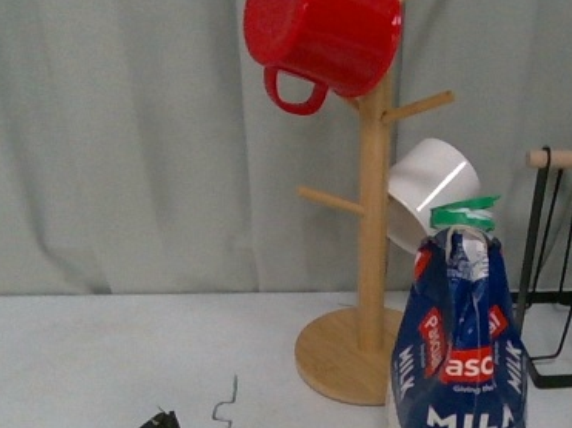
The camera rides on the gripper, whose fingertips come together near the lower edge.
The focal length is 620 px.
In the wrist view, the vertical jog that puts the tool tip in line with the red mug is 29mm up.
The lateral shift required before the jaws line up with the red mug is 31mm left.
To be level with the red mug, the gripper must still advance 282mm.
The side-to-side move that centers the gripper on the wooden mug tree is 27mm left.
